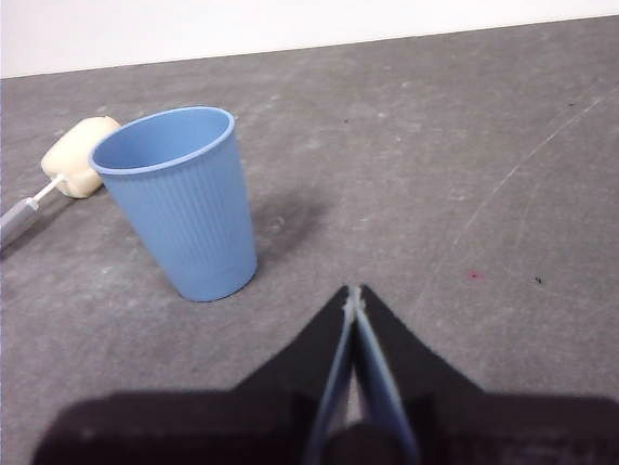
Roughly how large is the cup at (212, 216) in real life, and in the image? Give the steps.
Physical size: about 12.2 cm
Endpoints: (146, 117), (252, 276)
Size in pixels = sqrt((252 - 146)^2 + (276 - 117)^2) = 191 px
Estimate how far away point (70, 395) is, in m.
0.273
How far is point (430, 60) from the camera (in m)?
0.633
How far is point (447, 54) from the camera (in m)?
0.638
